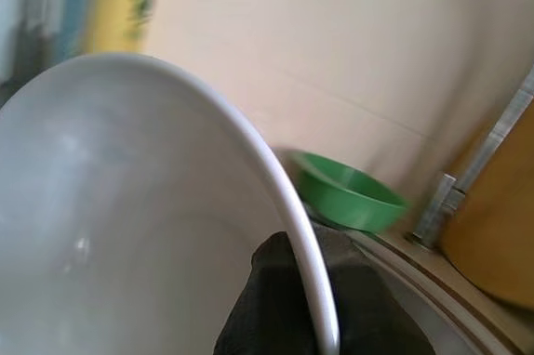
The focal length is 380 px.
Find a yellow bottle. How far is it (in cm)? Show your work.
Pixel: (117, 22)
Opposite edges: (87, 26), (146, 26)
Size in the image = 146 - 87 = 59 px
Real size: about 5.7 cm
Distance from the camera = focal length * real size / size in the image = 380 * 5.7 / 59 = 36.7 cm
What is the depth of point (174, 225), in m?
0.125
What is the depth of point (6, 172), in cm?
12.9
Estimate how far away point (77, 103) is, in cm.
11.5
